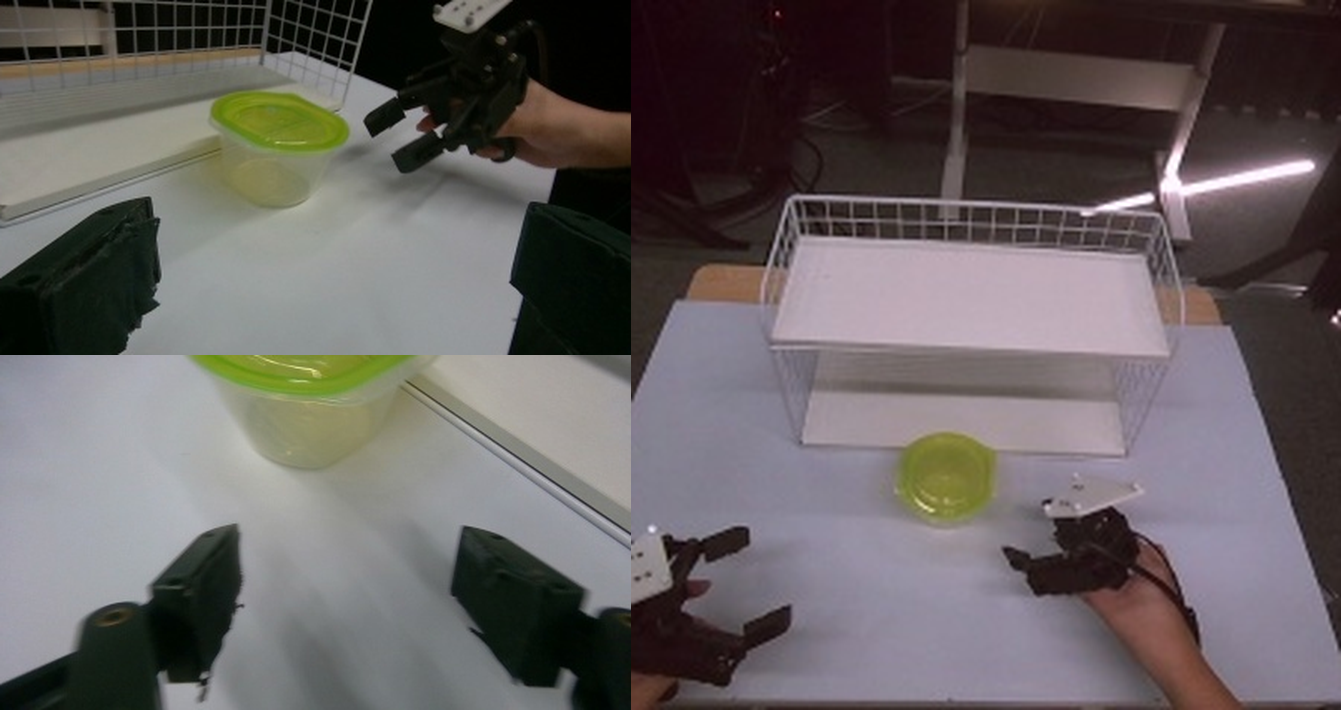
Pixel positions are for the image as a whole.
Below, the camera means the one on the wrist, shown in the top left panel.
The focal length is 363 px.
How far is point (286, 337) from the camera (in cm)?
19.6
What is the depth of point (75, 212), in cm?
23.9
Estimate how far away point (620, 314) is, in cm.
6.4
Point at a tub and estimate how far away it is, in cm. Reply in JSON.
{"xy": [278, 145], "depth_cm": 24.3}
